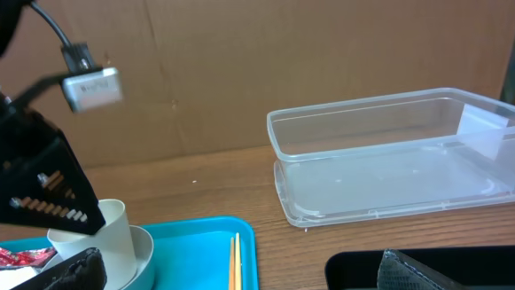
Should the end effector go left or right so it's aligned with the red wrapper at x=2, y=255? Left.
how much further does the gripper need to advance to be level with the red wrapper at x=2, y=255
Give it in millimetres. 211 mm.
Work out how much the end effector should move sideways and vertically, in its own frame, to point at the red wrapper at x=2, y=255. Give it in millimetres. Left: 312 mm, then down: 198 mm.
